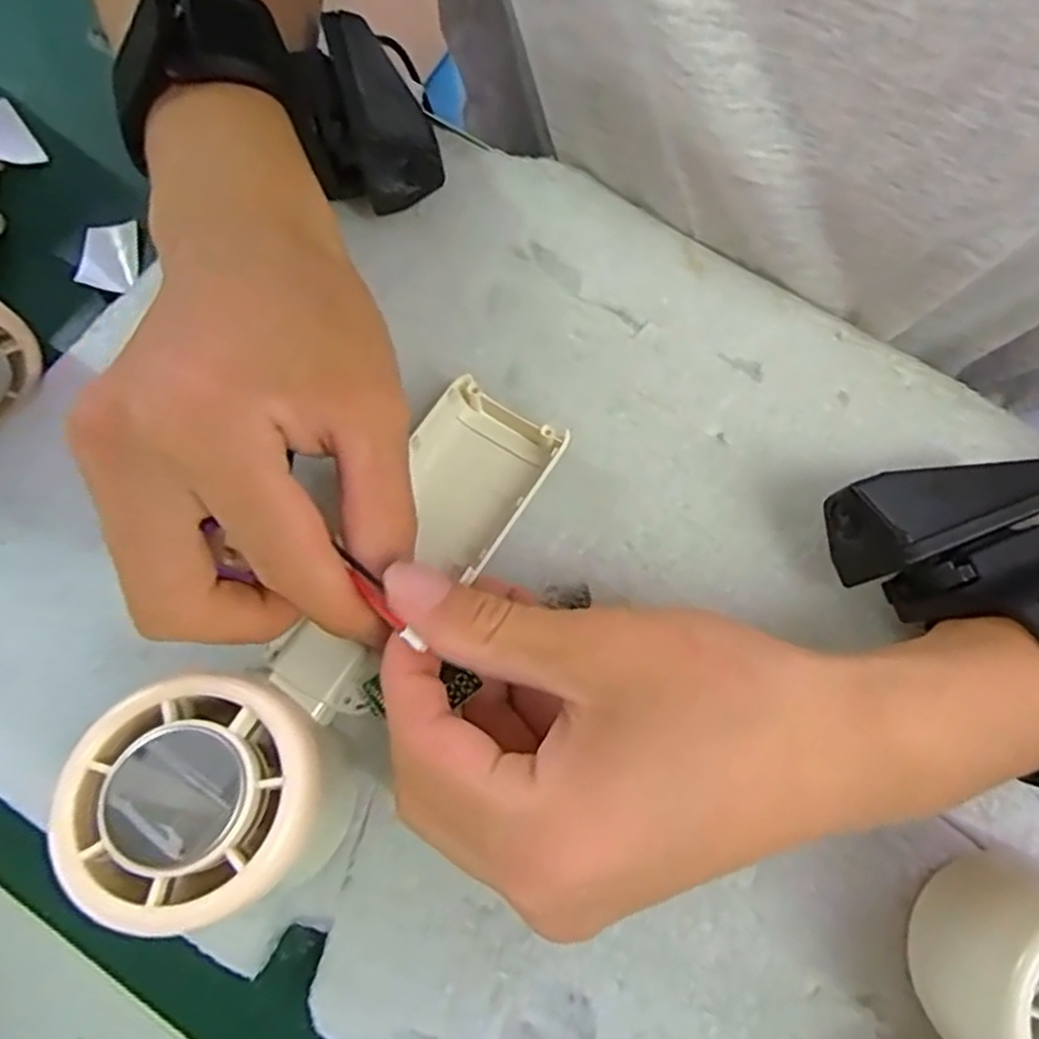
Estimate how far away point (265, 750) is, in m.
0.181
